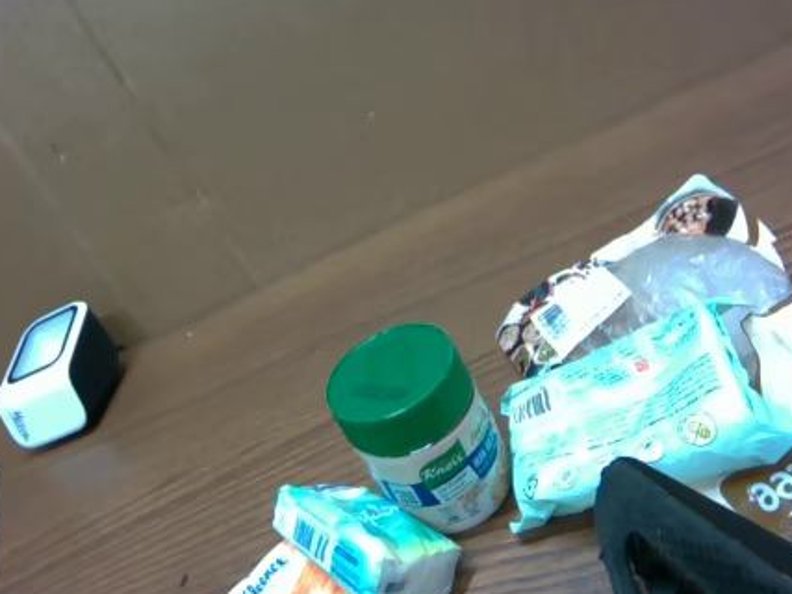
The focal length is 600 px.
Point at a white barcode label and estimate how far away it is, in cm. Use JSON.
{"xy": [588, 296], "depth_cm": 32.6}
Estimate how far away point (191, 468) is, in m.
0.444
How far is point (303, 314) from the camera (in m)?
0.561
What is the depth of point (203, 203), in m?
0.634
